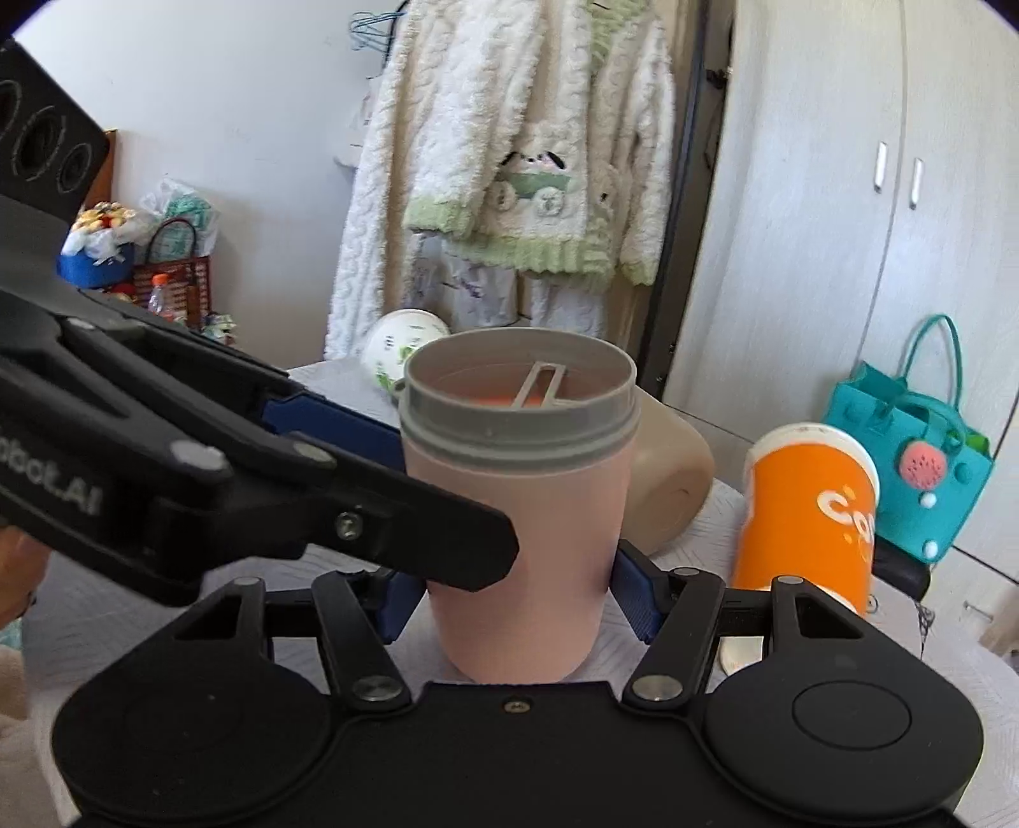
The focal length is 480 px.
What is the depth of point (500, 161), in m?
0.598
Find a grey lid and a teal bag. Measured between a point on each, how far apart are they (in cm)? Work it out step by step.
Grey lid: at (465, 409), depth ~ 9.1 cm
Teal bag: at (918, 438), depth ~ 48.2 cm
Offset across the image ~ 57.5 cm
Depth offset = 48.2 - 9.1 = 39.1 cm
Total distance = sqrt(offset across the image**2 + depth offset**2) = sqrt(57.5**2 + 39.1**2) = 69.5 cm
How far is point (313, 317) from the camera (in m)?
1.353
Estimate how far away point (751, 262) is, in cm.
74.8
